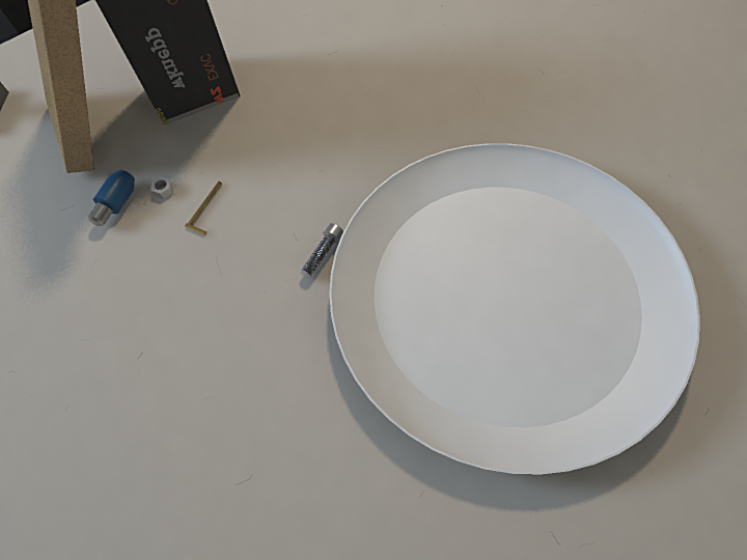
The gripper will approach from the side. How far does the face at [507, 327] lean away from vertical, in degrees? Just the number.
90

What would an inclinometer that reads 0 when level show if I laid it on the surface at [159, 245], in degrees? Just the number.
0

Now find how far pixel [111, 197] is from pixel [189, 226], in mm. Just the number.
54

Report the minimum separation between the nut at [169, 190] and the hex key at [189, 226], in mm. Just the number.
24

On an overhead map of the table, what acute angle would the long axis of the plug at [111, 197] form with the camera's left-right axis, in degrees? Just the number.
70

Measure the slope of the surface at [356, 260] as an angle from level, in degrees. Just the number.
26

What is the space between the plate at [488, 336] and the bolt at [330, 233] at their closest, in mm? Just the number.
9

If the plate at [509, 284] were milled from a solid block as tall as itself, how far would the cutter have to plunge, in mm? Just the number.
14

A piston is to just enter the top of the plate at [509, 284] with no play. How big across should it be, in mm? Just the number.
208

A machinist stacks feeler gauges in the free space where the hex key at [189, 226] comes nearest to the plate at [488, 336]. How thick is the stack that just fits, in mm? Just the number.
94

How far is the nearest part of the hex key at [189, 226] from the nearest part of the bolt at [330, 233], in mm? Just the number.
74

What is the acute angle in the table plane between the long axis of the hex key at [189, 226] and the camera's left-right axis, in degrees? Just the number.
64

